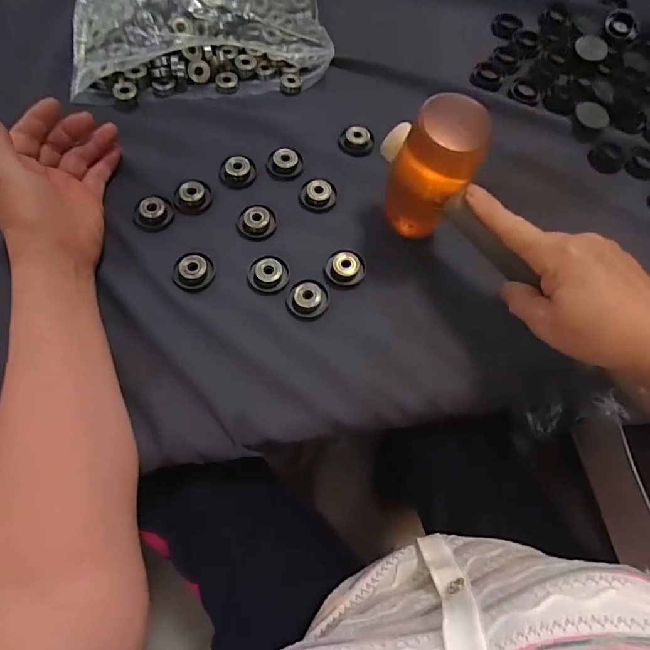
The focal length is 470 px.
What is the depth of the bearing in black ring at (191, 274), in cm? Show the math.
Opposite edges: (173, 272), (215, 272)
Real size ≈ 3.4 cm
Size in pixels = 215 − 173 = 42 px
Depth = focal length × real size ÷ size in pixels = 470 × 3.4 ÷ 42 = 38.0 cm
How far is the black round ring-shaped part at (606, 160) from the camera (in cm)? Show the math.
Opposite edges: (587, 158), (625, 158)
Real size ≈ 3.7 cm
Size in pixels = 625 − 587 = 38 px
Depth = focal length × real size ÷ size in pixels = 470 × 3.7 ÷ 38 = 45.8 cm
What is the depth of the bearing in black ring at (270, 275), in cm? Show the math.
Opposite edges: (247, 275), (288, 275)
Real size ≈ 3.4 cm
Size in pixels = 288 − 247 = 41 px
Depth = focal length × real size ÷ size in pixels = 470 × 3.4 ÷ 41 = 39.0 cm
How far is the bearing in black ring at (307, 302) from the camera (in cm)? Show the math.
Opposite edges: (286, 300), (328, 300)
Real size ≈ 3.3 cm
Size in pixels = 328 − 286 = 42 px
Depth = focal length × real size ÷ size in pixels = 470 × 3.3 ÷ 42 = 36.9 cm
